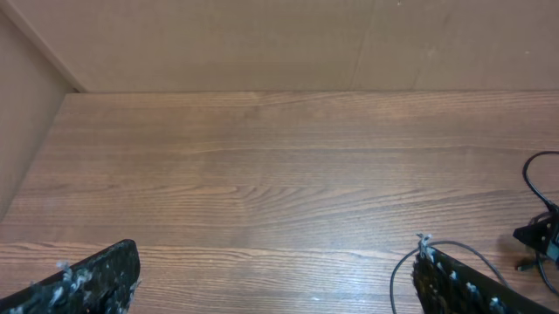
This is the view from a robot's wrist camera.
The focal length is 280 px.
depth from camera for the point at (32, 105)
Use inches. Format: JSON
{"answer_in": 25.6}
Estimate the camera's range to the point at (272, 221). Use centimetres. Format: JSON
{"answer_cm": 54.5}
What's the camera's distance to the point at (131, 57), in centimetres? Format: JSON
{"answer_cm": 62.6}
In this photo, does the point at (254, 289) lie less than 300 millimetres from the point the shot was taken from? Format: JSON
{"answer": false}
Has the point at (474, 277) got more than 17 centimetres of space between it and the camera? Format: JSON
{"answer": false}
